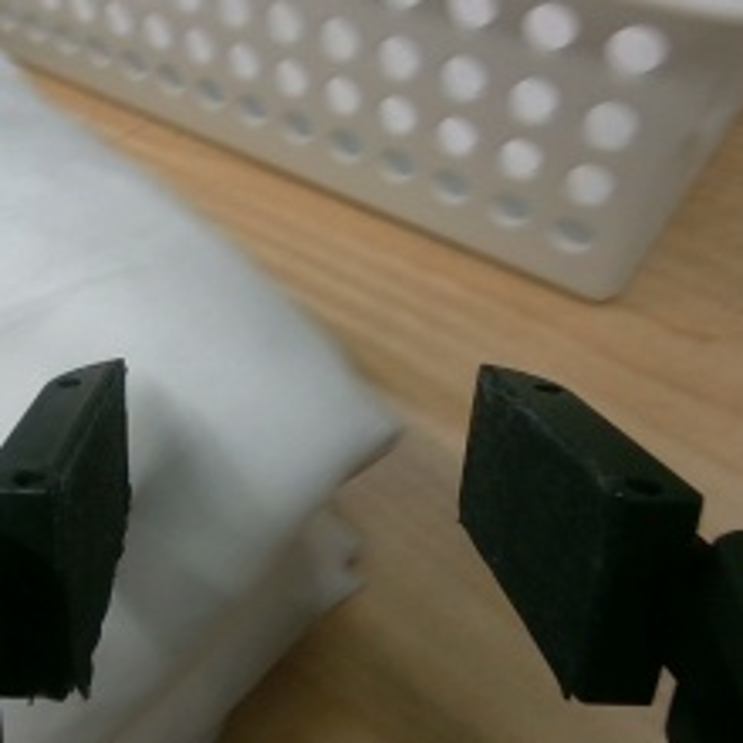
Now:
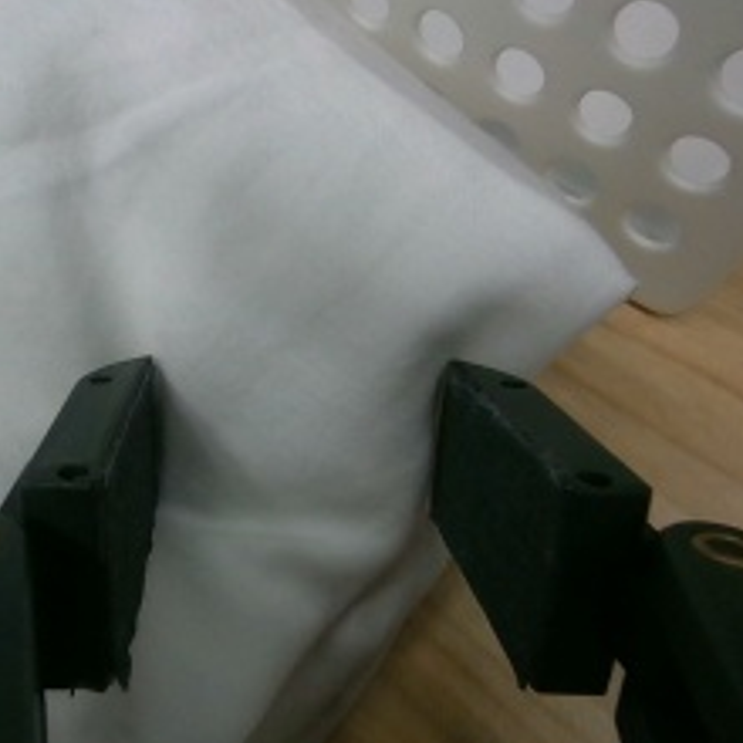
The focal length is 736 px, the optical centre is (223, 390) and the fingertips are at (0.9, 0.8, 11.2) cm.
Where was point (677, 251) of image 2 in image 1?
[593, 251]
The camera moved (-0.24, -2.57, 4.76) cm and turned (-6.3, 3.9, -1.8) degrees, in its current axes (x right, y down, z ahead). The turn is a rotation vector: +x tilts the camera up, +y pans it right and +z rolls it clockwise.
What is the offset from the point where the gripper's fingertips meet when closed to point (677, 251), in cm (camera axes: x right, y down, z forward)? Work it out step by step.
Same point in image 1: (593, 251)
Lens distortion: small
With the camera's turn undone = (593, 251) rotated by (6.3, -3.9, 1.8) degrees = (546, 182)
Shift in x = 546 - 677 = -131 px
Pixels from centre = 546 - 223 = 323 px
Depth = (focal length * move right - pixels from centre * move ahead) / shift = (736 * (-0.24) - 323 * 4.76) / (-131) = (-176.64 - 1537.48) / (-131) = -1714.12 / (-131) = 13.1 cm
Right of the camera = (x - centre x) * depth / focal length = (677 - 223) * 13.1 / 736 = 8.1 cm
Down from the camera = (y - centre y) * depth / focal length = (251 - 390) * 13.1 / 736 = -2.5 cm
Offset = (right, down, depth) - fingertips = (8.1, -2.5, 13.1) - (0.9, 0.8, 11.2) = (7.2, -3.3, 1.9) cm
Would closing now pinch that exact spot? no
